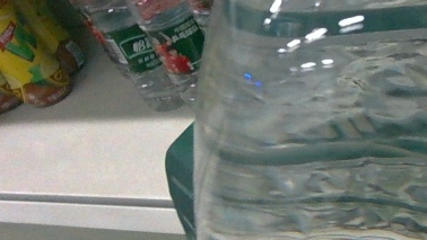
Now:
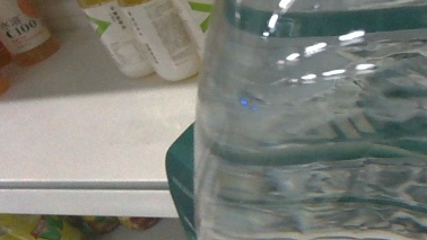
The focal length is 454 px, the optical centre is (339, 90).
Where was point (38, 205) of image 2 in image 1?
out of view
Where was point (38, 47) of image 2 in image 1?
out of view
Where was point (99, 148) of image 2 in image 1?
out of view
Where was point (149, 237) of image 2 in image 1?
[50, 110]
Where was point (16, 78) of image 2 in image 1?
out of view
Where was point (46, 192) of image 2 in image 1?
out of view
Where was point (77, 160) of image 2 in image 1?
out of view
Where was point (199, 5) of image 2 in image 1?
out of view
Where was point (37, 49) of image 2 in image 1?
out of view
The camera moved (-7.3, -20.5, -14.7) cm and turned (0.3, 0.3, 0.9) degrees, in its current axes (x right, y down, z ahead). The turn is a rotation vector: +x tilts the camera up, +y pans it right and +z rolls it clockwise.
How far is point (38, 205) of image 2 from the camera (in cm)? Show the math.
Match in image 1: out of view, so can't triangulate
Depth ≈ 42.7 cm
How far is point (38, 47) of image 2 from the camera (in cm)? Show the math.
Match in image 1: out of view, so can't triangulate
Depth ≈ 66.0 cm
